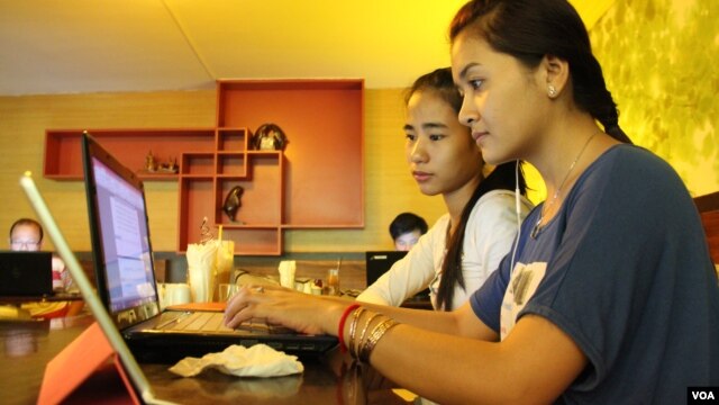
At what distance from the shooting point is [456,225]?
1321 mm

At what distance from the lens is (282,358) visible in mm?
694

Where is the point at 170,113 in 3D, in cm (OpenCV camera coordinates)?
(-144, -68, 413)

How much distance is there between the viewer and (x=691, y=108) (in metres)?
2.05

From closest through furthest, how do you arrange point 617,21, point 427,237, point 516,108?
1. point 516,108
2. point 427,237
3. point 617,21

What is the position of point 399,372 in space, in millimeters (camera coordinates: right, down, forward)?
(51, 216, 688)

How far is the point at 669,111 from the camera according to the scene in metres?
2.23

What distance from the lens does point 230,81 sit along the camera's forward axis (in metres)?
3.92

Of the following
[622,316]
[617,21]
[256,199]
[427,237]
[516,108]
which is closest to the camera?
[622,316]

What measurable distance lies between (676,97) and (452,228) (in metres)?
1.36

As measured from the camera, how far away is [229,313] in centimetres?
90

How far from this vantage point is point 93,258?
0.60m

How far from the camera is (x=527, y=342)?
61 centimetres

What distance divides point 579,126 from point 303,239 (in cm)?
328

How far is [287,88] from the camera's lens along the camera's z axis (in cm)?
402

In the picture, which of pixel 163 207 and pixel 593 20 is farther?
pixel 163 207

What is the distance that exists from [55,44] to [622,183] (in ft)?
11.8

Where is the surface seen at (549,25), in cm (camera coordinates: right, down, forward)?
(28, -26, 81)

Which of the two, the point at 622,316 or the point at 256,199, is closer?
the point at 622,316

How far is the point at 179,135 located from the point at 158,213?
23.8 inches

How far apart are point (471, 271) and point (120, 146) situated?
3.59m

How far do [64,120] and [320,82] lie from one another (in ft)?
6.69

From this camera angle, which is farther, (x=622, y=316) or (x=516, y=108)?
(x=516, y=108)
